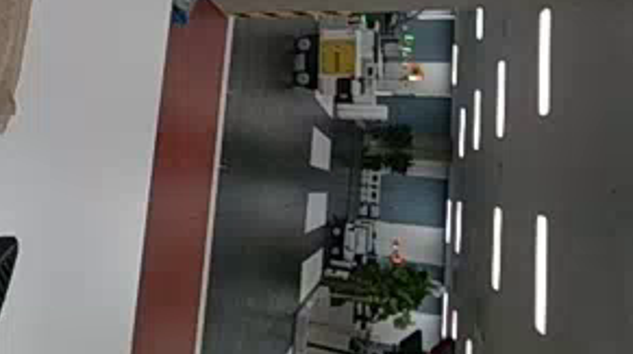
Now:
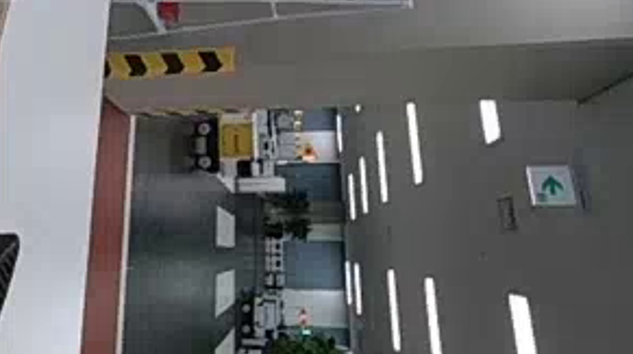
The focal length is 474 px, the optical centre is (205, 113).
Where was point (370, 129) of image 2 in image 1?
[492, 58]
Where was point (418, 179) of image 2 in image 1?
[545, 109]
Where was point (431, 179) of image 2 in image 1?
[561, 109]
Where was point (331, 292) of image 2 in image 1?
[429, 228]
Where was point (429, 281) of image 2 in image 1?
[542, 219]
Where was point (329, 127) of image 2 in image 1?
[443, 57]
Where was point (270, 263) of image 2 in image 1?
[365, 194]
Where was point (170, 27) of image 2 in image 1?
out of view
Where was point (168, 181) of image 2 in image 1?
[264, 93]
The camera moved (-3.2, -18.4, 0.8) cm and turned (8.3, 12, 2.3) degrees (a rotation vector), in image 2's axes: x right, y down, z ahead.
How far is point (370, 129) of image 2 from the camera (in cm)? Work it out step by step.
Same point in image 1: (492, 58)
Lens distortion: small
With the camera's turn undone = (492, 58) rotated by (-8.3, -12, -2.3) degrees = (368, 121)
Shift in y = 121 − 129 = -8 px, too small to triangulate
Estimated depth ≈ 922.0 cm
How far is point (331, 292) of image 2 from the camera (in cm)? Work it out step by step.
Same point in image 1: (429, 228)
Lens distortion: small
With the camera's turn undone = (429, 228) rotated by (-8.3, -12, -2.3) degrees = (329, 285)
Shift in y = 285 − 292 = -7 px, too small to triangulate
Estimated depth ≈ 1169.3 cm
